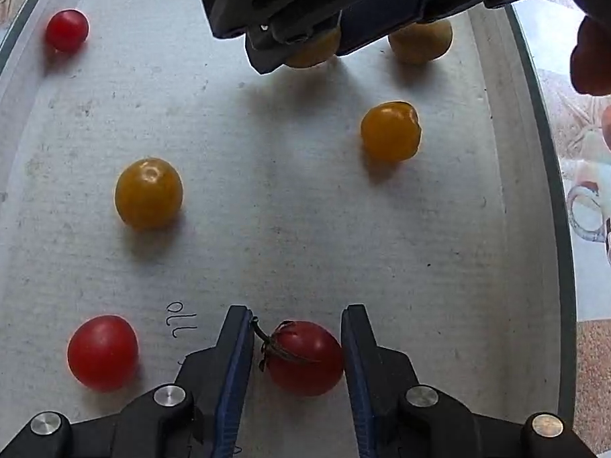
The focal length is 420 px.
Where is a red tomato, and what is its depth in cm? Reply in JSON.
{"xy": [101, 350], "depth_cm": 10.7}
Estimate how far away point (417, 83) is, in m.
0.167
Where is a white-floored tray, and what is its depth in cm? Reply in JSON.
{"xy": [456, 262], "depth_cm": 14.2}
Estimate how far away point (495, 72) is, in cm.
16.3
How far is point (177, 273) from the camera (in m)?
0.134
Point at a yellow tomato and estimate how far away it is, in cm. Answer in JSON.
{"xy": [150, 187], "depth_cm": 12.3}
